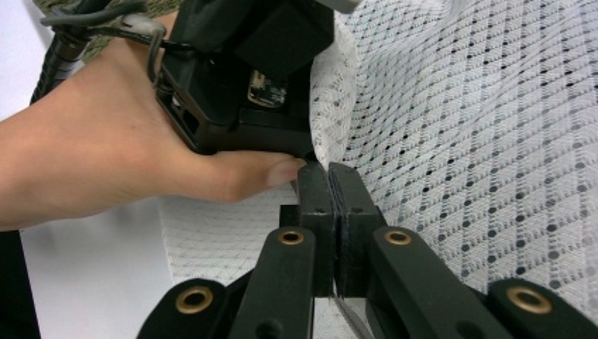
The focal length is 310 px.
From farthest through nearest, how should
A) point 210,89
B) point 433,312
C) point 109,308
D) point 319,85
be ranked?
point 109,308
point 319,85
point 210,89
point 433,312

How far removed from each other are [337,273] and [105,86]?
0.386 ft

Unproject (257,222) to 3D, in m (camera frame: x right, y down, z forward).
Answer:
(-0.025, 0.033, 0.190)

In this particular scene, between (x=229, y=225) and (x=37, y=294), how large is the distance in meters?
0.122

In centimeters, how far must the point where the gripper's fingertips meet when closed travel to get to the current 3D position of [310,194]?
2.4

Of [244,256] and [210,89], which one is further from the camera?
[244,256]

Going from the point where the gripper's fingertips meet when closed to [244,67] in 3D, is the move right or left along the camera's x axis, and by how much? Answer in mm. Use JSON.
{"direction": "left", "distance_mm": 29}

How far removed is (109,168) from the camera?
0.405ft

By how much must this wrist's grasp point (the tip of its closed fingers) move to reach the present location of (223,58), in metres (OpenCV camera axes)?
(-0.037, -0.048, 0.001)

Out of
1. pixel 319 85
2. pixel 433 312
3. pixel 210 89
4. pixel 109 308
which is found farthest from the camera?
pixel 109 308

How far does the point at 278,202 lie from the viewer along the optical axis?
195mm

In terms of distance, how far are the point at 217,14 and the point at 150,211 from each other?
152 millimetres

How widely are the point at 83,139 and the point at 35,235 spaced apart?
0.136 metres

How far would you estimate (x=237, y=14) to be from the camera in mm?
97

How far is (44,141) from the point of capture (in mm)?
126

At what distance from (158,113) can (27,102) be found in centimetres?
25.9

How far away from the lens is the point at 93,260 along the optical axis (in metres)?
0.191

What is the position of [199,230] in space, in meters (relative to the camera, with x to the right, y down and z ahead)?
(-0.062, 0.039, 0.191)

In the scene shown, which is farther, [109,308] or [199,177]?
[109,308]

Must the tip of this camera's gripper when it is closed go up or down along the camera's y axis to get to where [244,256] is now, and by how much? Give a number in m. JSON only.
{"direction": "down", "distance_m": 0.044}

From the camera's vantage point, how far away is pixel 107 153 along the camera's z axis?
0.400 feet

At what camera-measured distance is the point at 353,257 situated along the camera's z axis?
78 millimetres

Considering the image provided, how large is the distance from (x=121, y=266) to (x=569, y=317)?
0.679 ft

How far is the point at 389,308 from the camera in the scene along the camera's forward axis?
0.067 m

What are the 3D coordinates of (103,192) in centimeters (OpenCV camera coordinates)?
(-8.3, 1.0, 13.1)

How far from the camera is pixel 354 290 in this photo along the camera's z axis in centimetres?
8.0
